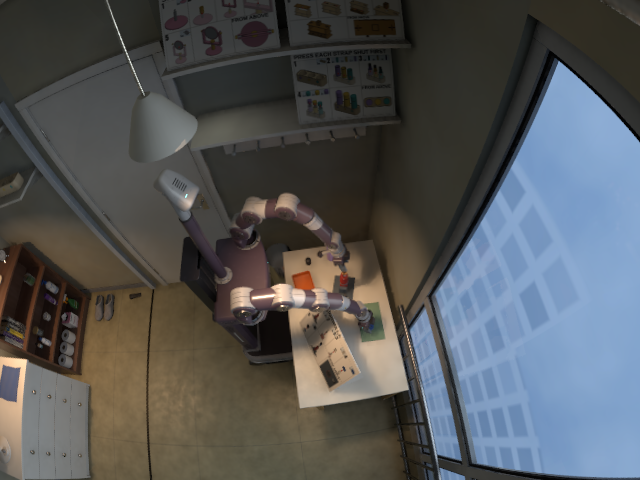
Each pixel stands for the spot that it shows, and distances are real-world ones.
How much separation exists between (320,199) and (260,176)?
1.447 feet

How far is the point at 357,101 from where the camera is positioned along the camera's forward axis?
4.098ft

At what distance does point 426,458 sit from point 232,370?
1.543m

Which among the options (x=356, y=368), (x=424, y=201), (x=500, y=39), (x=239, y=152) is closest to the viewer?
(x=500, y=39)

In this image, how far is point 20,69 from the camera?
34.22 inches

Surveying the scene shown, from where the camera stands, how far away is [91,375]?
2207 millimetres

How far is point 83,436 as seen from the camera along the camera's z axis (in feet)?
5.943

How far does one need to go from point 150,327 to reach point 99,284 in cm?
74.3

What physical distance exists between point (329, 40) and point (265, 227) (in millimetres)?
1453

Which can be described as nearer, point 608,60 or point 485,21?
point 608,60

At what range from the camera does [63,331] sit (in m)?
2.244

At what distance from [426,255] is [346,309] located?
0.423 metres

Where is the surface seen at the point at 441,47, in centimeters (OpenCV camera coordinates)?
(36.6, -58.0, 79.3)

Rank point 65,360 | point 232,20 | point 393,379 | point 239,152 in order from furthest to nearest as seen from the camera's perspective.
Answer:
point 65,360 > point 239,152 > point 393,379 > point 232,20

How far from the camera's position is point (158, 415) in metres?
2.057

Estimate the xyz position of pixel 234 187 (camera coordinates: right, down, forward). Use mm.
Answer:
(-511, -314, 1845)

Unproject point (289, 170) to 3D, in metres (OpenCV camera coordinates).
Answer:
(-0.175, -0.399, 1.798)

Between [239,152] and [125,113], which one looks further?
[239,152]

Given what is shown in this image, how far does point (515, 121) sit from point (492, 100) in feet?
0.248

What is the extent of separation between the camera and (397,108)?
1.315 metres

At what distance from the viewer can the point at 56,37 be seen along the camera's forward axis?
0.837 meters

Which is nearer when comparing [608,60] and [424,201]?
[608,60]

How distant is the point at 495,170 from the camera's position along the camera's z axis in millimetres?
730
